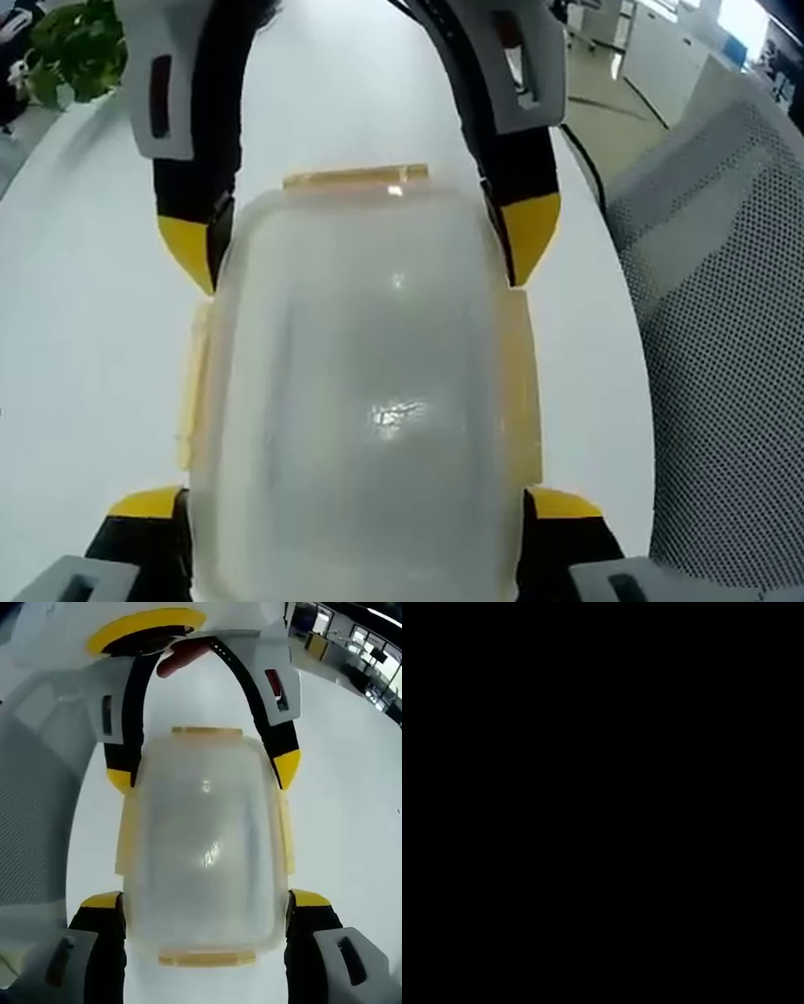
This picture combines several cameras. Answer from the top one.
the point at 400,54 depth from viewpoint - 33.4 centimetres.
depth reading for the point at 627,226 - 21.8 centimetres.
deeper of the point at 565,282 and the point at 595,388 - The point at 565,282.
